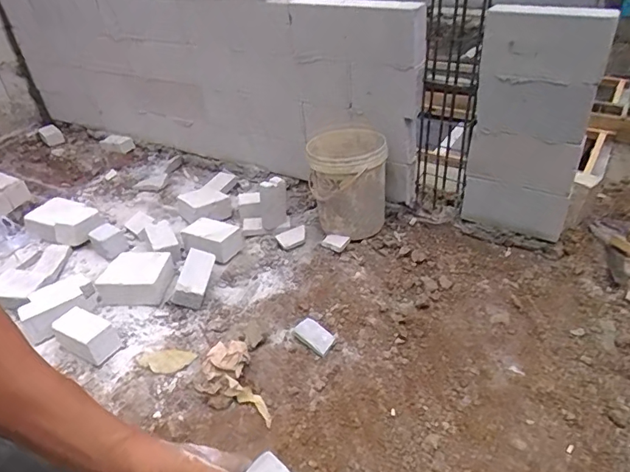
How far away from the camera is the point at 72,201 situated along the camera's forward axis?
2.107 m

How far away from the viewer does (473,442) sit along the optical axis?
46.76 inches

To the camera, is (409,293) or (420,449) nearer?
(420,449)

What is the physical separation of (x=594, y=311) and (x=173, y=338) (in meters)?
1.310

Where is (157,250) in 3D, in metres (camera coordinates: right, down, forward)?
(-0.558, 0.053, 1.732)

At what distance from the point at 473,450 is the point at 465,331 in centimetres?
37.7

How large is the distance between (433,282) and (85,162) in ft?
6.048

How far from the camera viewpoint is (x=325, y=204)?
1789 millimetres

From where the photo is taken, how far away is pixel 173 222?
78.40 inches

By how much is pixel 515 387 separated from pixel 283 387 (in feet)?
2.057

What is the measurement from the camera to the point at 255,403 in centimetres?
131.6

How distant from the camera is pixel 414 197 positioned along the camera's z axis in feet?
6.410

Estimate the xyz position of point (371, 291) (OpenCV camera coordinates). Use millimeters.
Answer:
(189, 186, 1627)

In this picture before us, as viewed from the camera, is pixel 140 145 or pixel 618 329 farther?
pixel 140 145

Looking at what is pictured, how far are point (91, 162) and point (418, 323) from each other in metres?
1.847

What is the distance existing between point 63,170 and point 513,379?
2209 mm

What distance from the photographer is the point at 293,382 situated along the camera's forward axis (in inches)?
54.03

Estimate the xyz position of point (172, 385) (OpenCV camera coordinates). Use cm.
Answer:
(-40.4, 42.4, 138.4)

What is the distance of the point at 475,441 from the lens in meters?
1.190

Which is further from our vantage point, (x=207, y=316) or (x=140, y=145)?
(x=140, y=145)

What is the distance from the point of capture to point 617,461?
1144 millimetres

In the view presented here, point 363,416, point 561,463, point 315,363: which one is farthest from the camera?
point 315,363

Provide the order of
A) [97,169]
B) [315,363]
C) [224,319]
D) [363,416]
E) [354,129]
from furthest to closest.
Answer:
[97,169] > [354,129] > [224,319] > [315,363] > [363,416]
